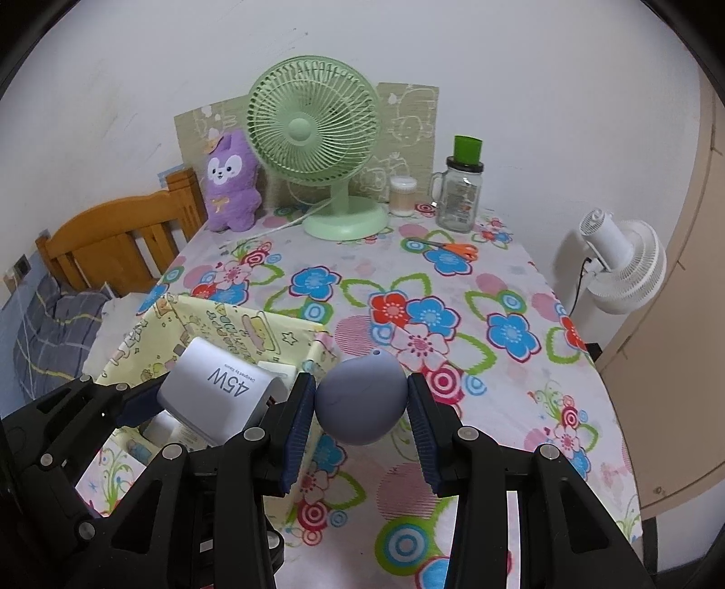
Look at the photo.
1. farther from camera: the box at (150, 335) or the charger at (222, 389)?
box
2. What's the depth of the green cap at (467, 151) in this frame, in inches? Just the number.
15.9
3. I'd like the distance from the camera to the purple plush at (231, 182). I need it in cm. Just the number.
47.5
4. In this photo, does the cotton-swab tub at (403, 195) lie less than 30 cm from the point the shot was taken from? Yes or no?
No
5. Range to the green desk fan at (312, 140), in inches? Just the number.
13.0
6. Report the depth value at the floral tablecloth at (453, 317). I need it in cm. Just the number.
34.8
